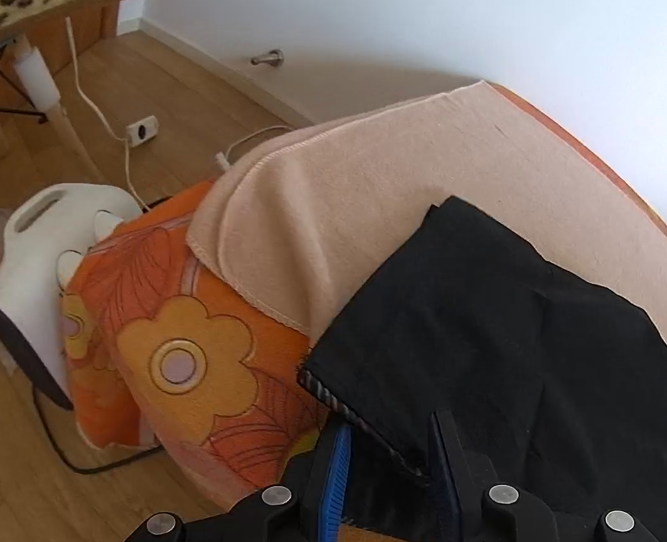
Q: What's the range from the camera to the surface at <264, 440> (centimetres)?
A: 13.0 cm.
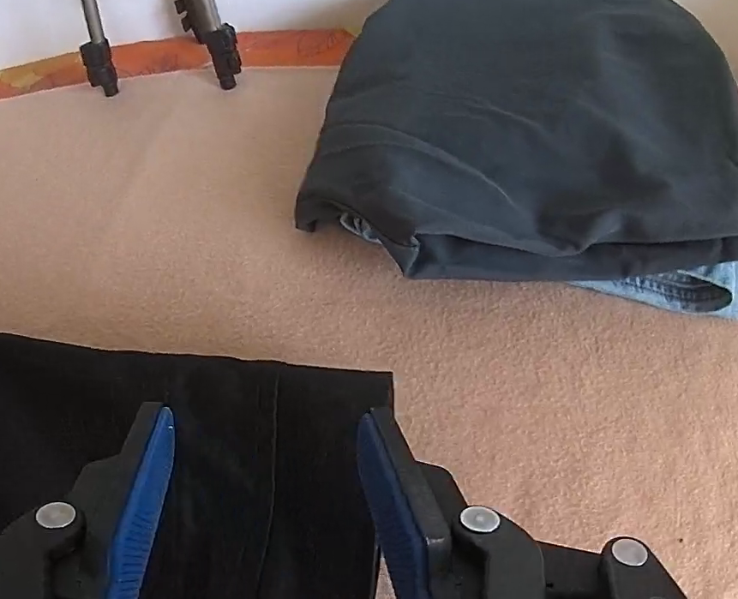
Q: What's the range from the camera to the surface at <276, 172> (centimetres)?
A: 32.7 cm.
